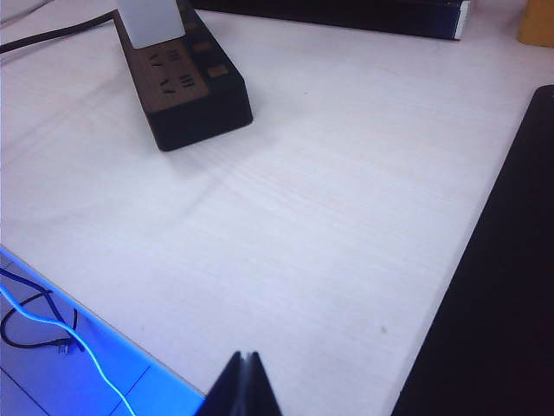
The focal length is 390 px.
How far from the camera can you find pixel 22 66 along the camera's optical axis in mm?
386

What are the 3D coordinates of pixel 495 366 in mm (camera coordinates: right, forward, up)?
(84, 155, -63)

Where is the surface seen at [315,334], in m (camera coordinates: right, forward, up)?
(0.015, 0.175, -0.057)

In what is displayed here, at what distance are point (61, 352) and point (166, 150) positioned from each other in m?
0.94

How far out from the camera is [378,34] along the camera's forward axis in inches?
13.97

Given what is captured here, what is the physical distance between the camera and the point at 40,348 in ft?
3.27

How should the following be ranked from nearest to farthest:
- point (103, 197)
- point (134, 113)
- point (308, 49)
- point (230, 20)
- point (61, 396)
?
point (103, 197), point (134, 113), point (308, 49), point (230, 20), point (61, 396)

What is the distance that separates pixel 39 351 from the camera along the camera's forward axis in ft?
3.26

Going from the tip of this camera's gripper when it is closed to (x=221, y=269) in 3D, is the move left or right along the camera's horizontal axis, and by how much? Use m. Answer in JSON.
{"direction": "left", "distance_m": 0.023}

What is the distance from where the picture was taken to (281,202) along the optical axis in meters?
0.23

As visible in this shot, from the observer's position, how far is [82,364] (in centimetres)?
95.5

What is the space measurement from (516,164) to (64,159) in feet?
0.96

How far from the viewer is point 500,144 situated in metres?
0.24

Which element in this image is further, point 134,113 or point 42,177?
point 134,113

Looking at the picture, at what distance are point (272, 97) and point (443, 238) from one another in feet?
0.56

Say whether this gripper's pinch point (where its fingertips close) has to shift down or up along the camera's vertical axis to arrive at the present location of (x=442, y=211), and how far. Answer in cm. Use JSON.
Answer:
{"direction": "up", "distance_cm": 3.4}

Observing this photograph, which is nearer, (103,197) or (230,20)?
(103,197)

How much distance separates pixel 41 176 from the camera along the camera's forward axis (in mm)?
269

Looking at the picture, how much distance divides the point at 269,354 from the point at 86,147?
20.7 cm

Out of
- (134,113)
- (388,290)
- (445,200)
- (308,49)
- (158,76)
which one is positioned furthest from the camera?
(308,49)

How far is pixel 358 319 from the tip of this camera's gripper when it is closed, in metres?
0.09

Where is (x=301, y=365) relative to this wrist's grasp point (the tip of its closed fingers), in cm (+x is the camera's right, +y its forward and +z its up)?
(1.7, 7.1, -3.0)

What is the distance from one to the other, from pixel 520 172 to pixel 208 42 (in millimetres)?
237

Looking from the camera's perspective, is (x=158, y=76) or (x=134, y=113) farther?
(x=134, y=113)

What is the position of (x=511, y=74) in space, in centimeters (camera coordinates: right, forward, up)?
(16.9, 29.2, 9.7)

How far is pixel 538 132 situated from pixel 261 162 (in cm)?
17.2

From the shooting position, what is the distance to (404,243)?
202mm
